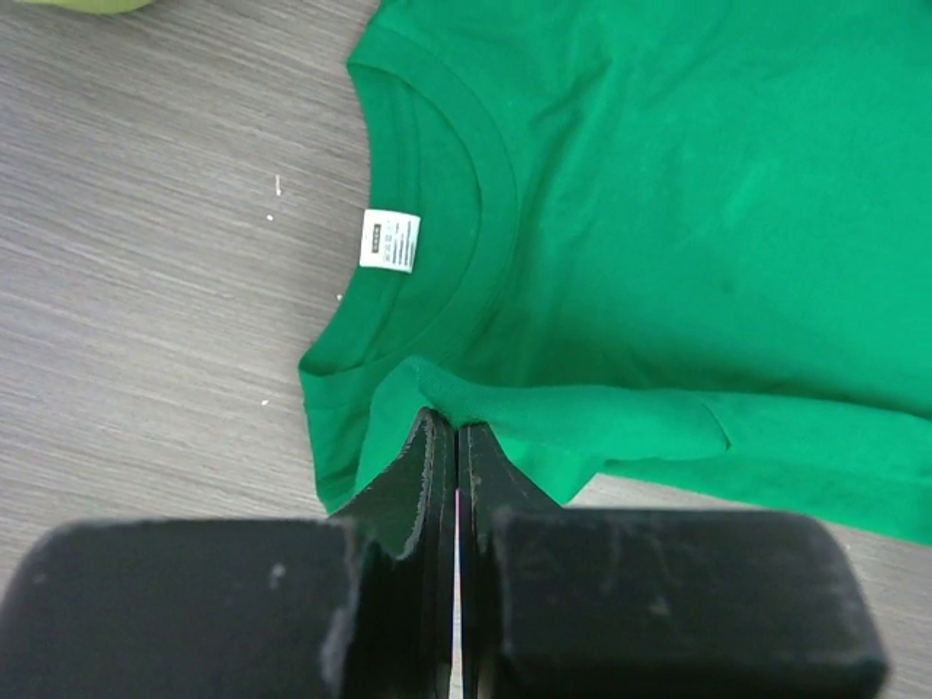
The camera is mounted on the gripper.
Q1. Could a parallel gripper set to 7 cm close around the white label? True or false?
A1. true

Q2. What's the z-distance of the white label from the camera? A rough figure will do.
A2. From where the picture was taken, the white label is about 30 cm away.

